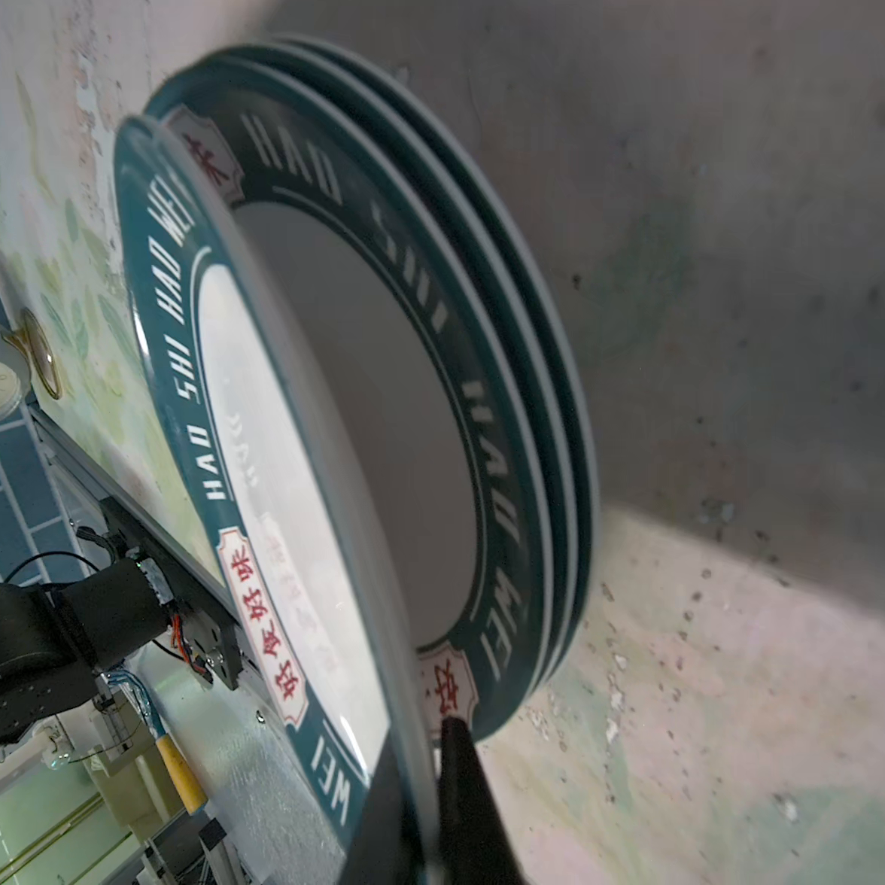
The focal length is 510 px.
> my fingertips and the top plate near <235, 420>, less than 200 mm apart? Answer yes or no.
Yes
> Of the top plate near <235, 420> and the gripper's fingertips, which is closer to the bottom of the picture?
The gripper's fingertips
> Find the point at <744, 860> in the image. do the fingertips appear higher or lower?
Higher
